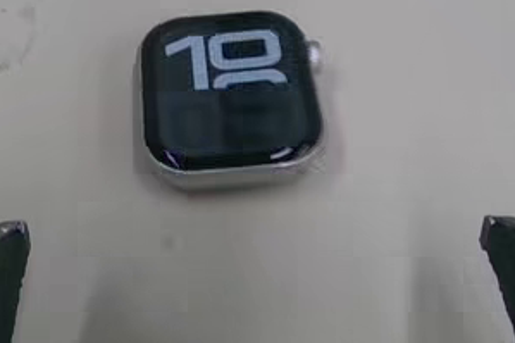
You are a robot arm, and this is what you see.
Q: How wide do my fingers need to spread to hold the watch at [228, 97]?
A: 3.5 cm
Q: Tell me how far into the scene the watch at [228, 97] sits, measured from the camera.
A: 13.3 cm
